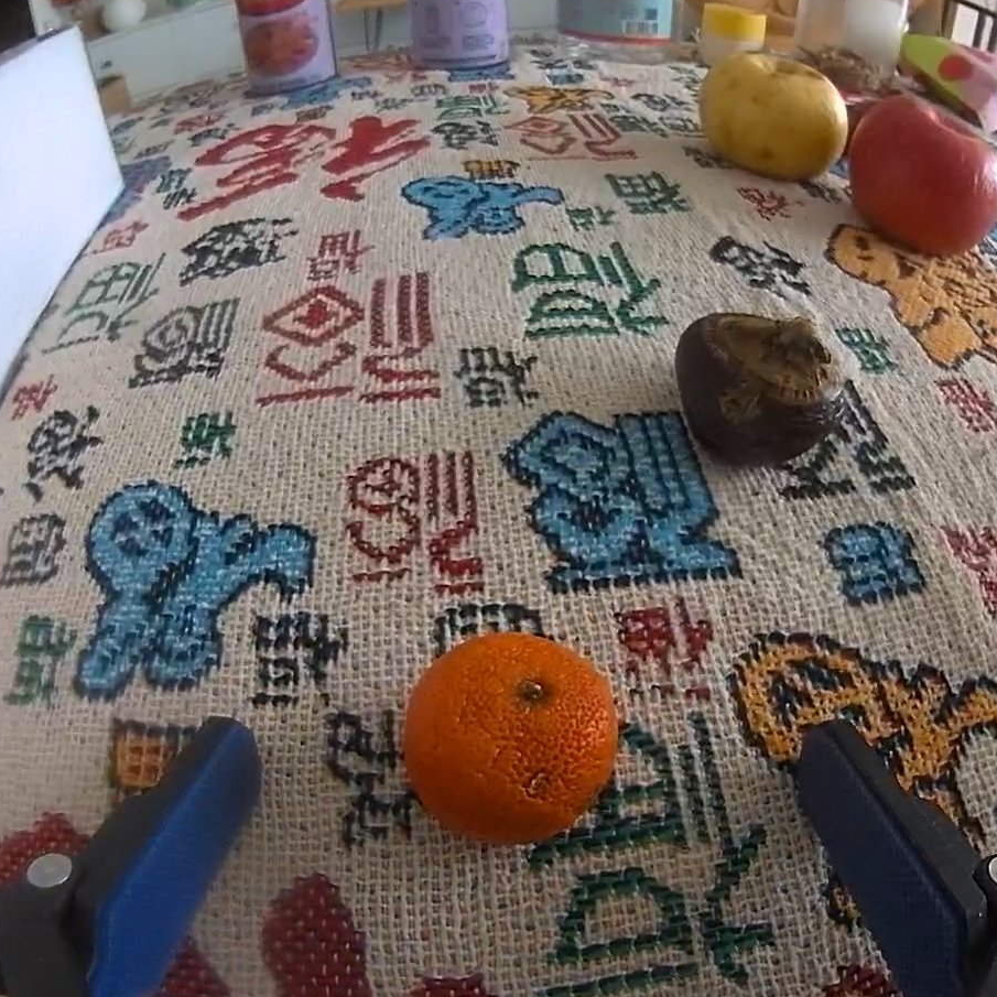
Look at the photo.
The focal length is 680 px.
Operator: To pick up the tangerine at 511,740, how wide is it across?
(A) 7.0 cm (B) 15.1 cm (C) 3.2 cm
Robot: (C)
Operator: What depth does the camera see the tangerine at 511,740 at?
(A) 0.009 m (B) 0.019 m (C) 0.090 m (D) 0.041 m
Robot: (C)
